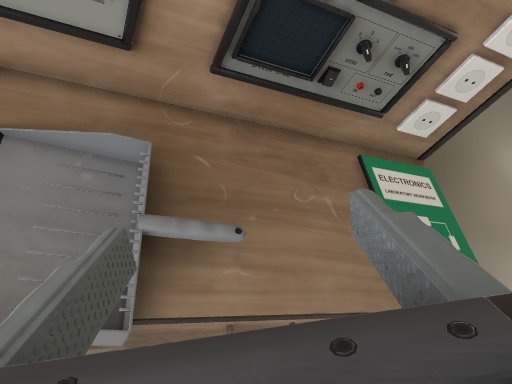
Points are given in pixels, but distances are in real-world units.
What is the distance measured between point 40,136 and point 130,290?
0.232 meters

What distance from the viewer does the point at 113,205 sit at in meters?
0.463

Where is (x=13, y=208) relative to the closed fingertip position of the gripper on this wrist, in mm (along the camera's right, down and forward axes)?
(-261, -1, 224)

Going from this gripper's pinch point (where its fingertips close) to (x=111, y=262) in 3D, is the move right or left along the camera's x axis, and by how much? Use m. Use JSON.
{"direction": "left", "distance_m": 0.055}

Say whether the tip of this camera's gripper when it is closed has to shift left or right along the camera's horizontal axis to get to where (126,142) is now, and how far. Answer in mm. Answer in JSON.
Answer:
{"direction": "left", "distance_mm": 161}

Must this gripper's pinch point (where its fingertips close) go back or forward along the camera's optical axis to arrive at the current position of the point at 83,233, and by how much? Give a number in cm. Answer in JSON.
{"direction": "forward", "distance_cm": 24.1}

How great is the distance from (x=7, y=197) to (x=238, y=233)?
26.5 centimetres

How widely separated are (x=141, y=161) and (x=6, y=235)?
6.47 inches

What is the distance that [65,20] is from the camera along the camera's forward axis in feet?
1.524

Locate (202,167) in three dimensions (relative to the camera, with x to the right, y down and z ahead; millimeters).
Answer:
(-82, -38, 564)

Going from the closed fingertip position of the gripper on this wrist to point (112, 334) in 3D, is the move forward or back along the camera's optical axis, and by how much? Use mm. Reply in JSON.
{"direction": "forward", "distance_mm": 161}

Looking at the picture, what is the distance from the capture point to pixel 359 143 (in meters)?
0.776

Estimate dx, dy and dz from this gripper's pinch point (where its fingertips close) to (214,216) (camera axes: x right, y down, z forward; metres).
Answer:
(-0.051, 0.015, 0.338)

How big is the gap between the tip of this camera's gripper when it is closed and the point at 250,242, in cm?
34.3

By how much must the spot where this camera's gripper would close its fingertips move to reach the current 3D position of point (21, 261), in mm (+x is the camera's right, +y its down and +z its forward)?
(-236, 53, 198)

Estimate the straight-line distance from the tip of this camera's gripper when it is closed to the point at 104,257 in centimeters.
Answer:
6.4

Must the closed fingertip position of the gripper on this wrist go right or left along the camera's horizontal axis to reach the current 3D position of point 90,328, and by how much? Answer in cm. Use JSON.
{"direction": "left", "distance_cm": 5.3}

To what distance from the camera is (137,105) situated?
0.579m

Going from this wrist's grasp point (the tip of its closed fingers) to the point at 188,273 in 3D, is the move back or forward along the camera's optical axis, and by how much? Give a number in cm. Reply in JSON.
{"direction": "forward", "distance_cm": 27.3}

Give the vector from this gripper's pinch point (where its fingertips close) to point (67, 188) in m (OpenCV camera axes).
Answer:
(-0.222, -0.024, 0.265)
